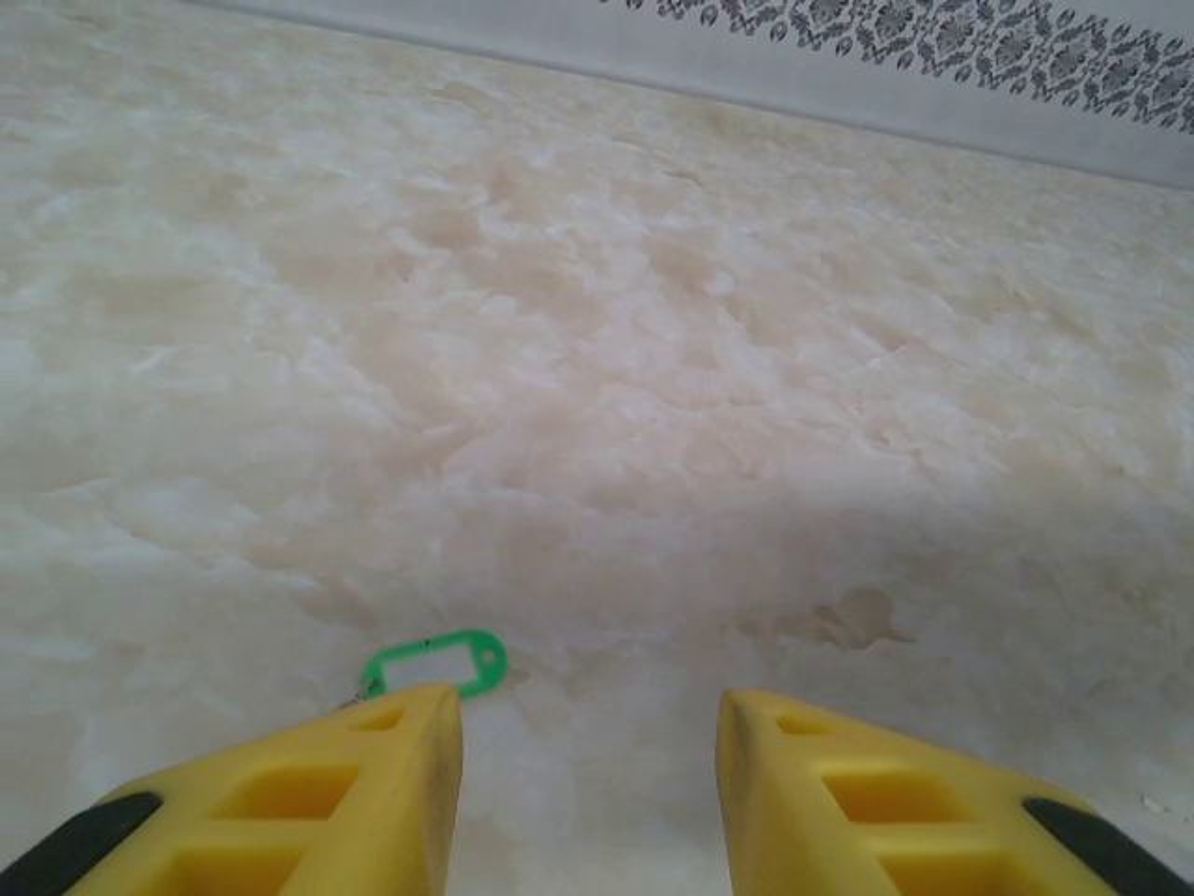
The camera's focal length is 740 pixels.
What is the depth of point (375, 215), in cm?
37.9
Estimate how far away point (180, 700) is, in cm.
22.1
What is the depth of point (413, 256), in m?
0.37
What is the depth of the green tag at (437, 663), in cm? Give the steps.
True span ≈ 4.6 cm
Endpoints: (366, 663), (506, 663)
Span in pixels = 506 − 366 = 140 px
Distance = focal length × true span / span in pixels = 740 × 4.6 / 140 = 24.3 cm
